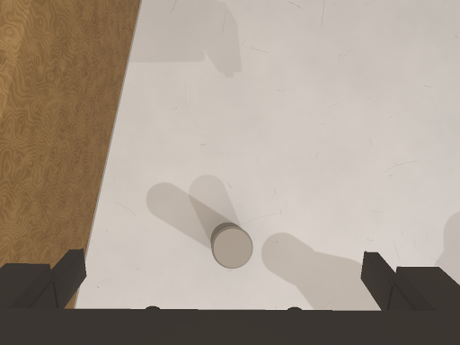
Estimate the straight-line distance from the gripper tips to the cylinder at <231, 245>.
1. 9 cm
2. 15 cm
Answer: 1
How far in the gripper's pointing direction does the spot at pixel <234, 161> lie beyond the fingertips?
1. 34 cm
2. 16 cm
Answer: 2
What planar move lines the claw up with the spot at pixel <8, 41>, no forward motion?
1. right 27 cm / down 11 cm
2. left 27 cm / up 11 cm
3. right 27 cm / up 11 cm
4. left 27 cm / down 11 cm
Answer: 2
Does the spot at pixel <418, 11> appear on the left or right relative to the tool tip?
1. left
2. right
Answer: 2
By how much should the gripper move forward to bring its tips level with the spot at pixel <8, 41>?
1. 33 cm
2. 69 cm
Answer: 1
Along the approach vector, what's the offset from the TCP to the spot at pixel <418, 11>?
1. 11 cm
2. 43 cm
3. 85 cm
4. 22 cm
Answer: 4
